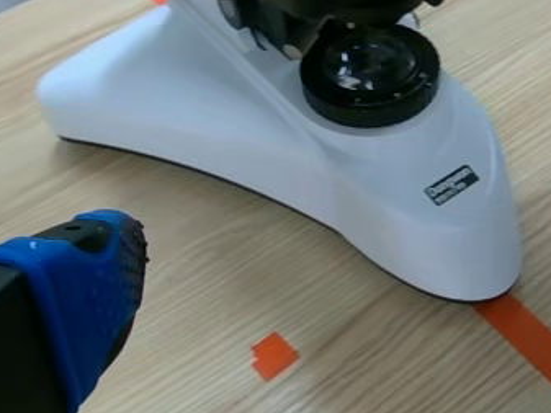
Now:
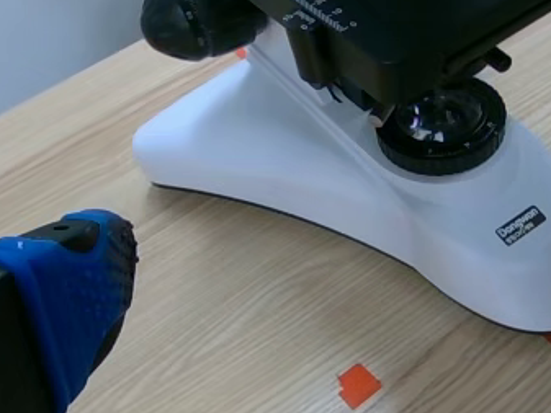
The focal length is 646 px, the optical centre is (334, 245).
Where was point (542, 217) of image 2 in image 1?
[474, 178]
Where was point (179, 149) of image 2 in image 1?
[87, 97]
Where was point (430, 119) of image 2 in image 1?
[360, 68]
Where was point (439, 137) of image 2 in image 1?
[367, 86]
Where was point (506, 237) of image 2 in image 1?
[435, 197]
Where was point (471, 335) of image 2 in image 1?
[397, 304]
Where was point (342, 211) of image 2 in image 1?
[263, 168]
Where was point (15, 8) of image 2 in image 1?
out of view
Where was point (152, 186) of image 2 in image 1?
[61, 141]
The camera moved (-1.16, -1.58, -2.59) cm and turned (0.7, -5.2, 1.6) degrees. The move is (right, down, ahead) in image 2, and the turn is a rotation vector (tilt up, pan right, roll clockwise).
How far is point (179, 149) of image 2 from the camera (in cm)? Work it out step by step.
Match in image 1: (87, 97)
Lens distortion: small
Corrected for the turn = (87, 97) rotated by (-0.7, 5.2, -1.6) degrees = (149, 115)
Shift in y = 115 - 149 = -34 px
Pixels from centre = 115 - 245 = -130 px
Depth = (focal length × move down - pixels from centre × move ahead) / shift = (646 × (-1.58) - (-130) × (-2.59)) / (-34) = (-1020.68 - 336.7) / (-34) = -1357.38 / (-34) = 39.9 cm
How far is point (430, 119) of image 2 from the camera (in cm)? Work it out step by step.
Match in image 1: (360, 68)
Lens distortion: small
Corrected for the turn = (360, 68) rotated by (-0.7, 5.2, -1.6) degrees = (414, 74)
Shift in y = 74 - 119 = -45 px
Pixels from centre = 74 - 245 = -171 px
Depth = (focal length × move down - pixels from centre × move ahead) / shift = (646 × (-1.58) - (-171) × (-2.59)) / (-45) = (-1020.68 - 442.89) / (-45) = -1463.57 / (-45) = 32.5 cm
